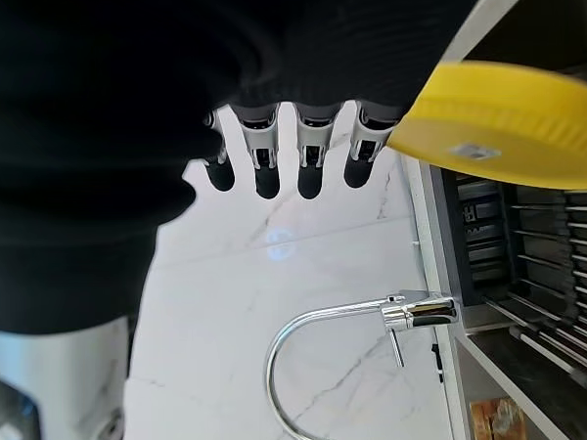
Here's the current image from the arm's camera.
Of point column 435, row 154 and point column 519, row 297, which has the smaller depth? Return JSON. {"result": "point column 435, row 154"}
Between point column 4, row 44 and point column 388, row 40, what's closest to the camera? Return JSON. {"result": "point column 4, row 44"}
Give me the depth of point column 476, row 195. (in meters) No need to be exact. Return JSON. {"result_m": 0.40}
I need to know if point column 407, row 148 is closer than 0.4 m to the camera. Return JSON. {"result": true}
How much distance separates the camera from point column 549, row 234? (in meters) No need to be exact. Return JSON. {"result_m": 0.34}
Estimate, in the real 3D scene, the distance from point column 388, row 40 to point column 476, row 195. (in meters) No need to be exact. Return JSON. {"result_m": 0.39}
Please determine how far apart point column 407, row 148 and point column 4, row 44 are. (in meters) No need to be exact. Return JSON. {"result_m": 0.31}
